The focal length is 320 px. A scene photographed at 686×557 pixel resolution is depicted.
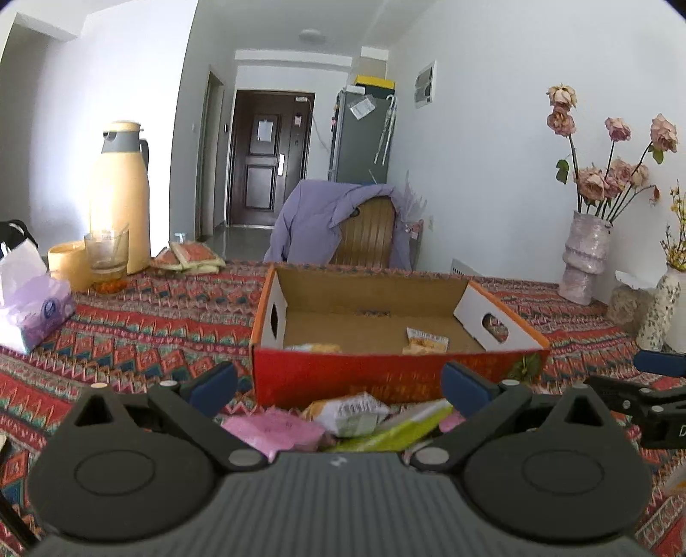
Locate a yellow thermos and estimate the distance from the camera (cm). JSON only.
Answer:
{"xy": [118, 201], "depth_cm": 49.6}

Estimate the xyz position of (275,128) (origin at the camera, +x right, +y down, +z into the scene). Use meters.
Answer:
(-0.952, -2.322, 4.256)

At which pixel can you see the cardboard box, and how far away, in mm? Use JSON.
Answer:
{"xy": [385, 376], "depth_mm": 282}

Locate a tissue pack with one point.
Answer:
(33, 308)

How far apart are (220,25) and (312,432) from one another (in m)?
4.047

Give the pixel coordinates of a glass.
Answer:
[107,253]

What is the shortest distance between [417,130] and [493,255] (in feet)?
4.728

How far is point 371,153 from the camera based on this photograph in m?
2.963

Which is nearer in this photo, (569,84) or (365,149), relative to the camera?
(569,84)

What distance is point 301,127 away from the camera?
4303 millimetres

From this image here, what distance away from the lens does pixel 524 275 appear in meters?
1.112

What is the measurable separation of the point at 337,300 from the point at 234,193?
449.6 cm

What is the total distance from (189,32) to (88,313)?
2.831m

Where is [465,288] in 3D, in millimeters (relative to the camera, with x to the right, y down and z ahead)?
(212, 4, 516)

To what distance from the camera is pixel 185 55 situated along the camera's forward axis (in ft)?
6.487

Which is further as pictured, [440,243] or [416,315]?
[440,243]

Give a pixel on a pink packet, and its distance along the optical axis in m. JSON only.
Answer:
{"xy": [274, 429], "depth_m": 0.213}

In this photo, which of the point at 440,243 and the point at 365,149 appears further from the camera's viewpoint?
the point at 365,149

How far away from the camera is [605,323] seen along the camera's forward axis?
0.565 meters

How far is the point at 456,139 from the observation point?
164.0 centimetres

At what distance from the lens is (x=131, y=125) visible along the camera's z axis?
18.72 inches

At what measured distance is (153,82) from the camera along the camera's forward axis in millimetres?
1988

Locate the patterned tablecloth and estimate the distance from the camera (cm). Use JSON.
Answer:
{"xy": [140, 317], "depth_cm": 40.3}
